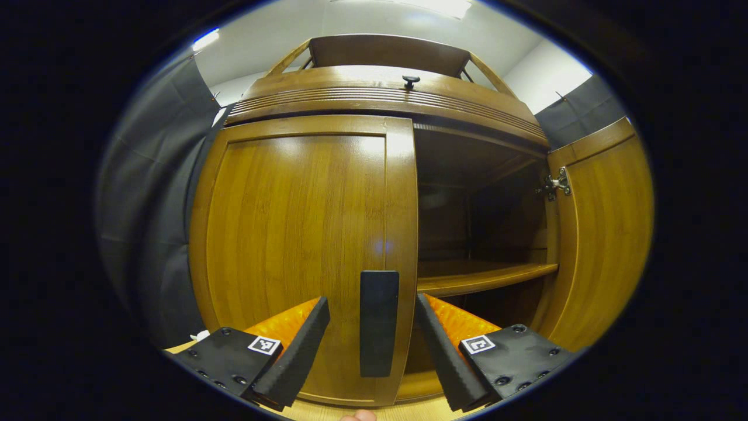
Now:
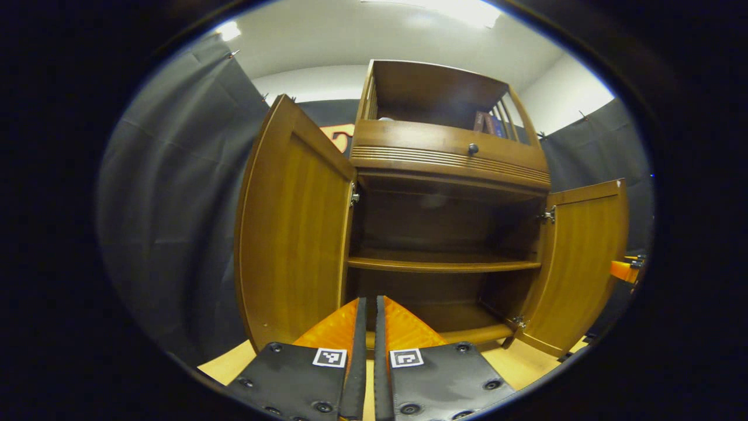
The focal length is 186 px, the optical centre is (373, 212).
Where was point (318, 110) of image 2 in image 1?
hidden
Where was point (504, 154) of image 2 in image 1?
[469, 93]
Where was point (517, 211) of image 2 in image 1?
[503, 192]
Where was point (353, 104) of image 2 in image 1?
hidden
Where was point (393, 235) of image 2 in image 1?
hidden
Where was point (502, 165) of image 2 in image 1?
[469, 105]
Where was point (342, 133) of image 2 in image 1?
hidden
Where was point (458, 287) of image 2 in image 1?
hidden
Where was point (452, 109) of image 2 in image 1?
hidden
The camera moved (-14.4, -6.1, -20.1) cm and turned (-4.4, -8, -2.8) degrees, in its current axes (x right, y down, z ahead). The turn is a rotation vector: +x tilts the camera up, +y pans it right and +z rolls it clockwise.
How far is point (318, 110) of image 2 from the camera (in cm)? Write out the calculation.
Match in image 1: hidden, so can't triangulate
Depth ≈ 100.7 cm
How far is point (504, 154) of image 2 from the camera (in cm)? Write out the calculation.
Match in image 1: (469, 93)
Lens distortion: too large to triangulate
Depth ≈ 38.4 cm
